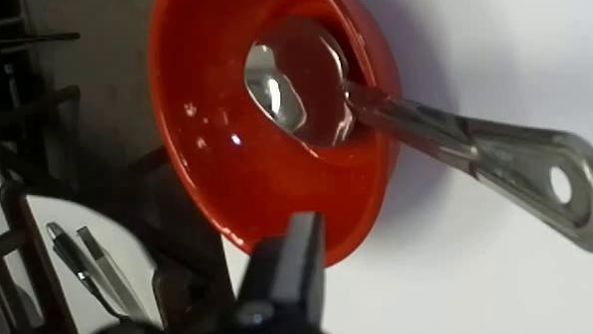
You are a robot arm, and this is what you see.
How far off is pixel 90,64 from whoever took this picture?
about 1.8 m
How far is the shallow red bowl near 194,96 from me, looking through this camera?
about 0.4 m
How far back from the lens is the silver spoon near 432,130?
about 0.2 m
